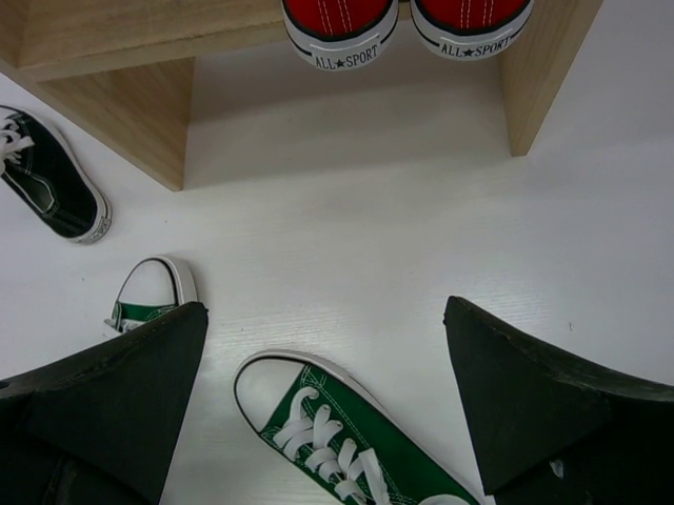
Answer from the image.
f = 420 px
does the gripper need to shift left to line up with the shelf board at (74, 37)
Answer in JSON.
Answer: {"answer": true}
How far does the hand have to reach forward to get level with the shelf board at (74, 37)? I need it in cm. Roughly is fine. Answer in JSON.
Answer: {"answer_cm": 22}
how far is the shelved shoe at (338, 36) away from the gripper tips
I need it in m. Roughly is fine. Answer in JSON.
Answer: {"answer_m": 0.14}
